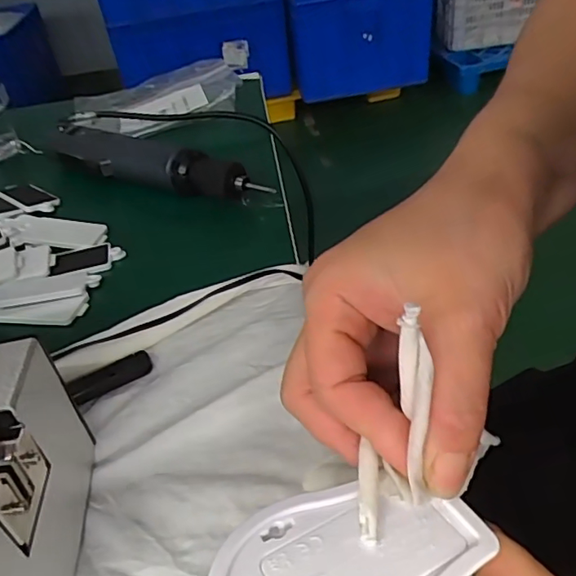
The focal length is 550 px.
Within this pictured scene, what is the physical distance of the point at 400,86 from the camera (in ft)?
7.110

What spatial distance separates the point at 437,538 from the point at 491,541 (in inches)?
0.65

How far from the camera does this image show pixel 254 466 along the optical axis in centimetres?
26.4

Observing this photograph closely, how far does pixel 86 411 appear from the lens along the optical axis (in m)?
0.301

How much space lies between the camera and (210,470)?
264mm

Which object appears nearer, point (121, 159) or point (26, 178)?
point (121, 159)

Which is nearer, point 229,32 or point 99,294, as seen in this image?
point 99,294

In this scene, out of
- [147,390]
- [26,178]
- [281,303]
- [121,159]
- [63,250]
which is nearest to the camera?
[147,390]

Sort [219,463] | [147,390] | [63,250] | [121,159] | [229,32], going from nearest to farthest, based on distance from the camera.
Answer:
1. [219,463]
2. [147,390]
3. [63,250]
4. [121,159]
5. [229,32]

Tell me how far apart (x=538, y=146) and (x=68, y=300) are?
0.982ft

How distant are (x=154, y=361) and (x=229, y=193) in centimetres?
17.7

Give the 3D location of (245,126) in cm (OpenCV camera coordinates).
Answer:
(-4.3, -16.6, 56.9)

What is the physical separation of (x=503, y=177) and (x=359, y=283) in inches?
2.61

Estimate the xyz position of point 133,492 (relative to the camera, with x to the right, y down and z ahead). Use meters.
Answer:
(-0.072, 0.096, 0.257)

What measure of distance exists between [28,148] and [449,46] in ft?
7.246

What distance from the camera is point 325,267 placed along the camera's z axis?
20.1 centimetres

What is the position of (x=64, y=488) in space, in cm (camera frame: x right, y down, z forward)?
(-10.5, 9.4, 25.9)

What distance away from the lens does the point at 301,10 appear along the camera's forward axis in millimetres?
1959

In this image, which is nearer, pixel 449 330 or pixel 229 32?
pixel 449 330

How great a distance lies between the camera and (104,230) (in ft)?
1.465

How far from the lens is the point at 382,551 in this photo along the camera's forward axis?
0.176m

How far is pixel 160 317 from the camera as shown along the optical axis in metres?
0.338

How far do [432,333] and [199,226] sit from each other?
0.316 metres
